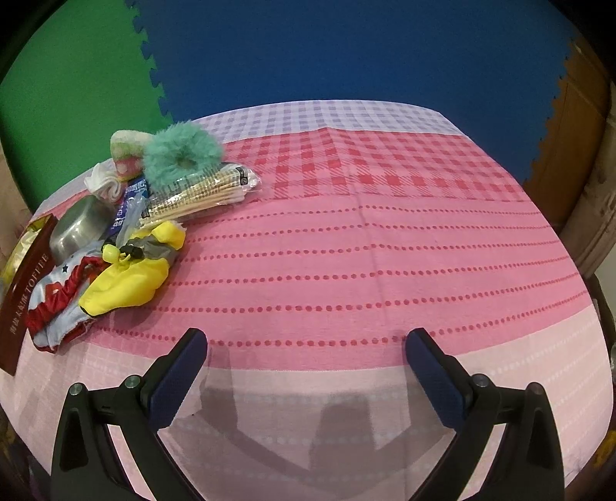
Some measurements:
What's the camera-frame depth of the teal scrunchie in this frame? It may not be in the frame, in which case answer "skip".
7.4 in
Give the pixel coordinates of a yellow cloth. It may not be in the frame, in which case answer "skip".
x=127, y=281
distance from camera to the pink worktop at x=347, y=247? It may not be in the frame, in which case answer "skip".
6.2 in
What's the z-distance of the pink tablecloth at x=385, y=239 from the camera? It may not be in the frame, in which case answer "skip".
6.2 in
